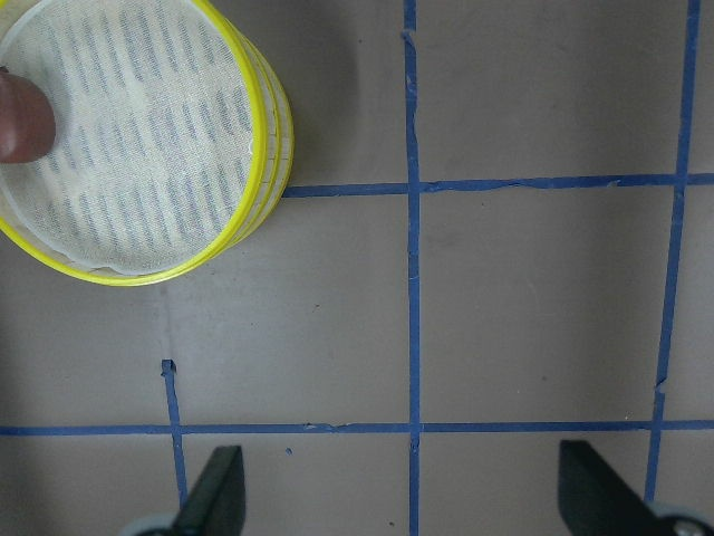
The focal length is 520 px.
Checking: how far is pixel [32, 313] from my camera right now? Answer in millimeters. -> 513 mm.
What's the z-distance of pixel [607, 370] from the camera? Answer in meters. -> 0.499 m.
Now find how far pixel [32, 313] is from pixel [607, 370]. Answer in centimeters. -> 56.6 cm.
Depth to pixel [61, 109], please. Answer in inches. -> 14.8 in.
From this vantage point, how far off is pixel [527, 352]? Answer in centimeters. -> 49.9 cm.
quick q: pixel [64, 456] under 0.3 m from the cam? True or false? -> False.
